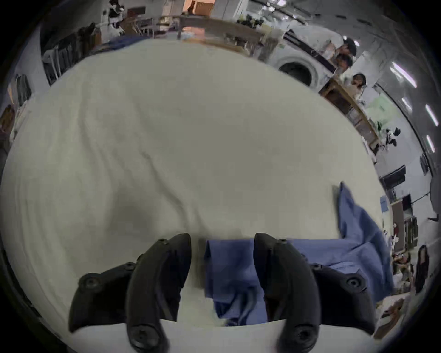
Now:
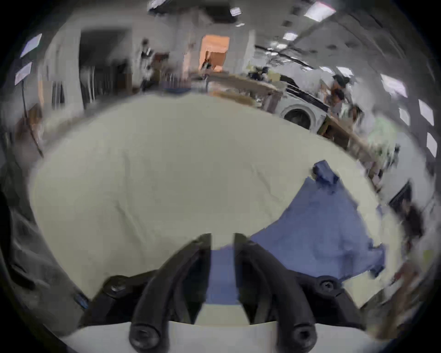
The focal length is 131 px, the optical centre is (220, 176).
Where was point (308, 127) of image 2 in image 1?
[308, 84]
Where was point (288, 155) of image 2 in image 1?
[283, 137]
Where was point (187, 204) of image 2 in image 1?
out of view
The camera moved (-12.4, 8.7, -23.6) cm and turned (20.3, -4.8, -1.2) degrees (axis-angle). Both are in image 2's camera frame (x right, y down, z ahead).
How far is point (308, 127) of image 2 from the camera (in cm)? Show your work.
Match in image 1: (308, 84)
Lens distortion: too large to triangulate
Estimated depth ≈ 126.0 cm
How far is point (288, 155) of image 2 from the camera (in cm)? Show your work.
Match in image 1: (283, 137)
Lens distortion: too large to triangulate
Estimated depth ≈ 44.0 cm
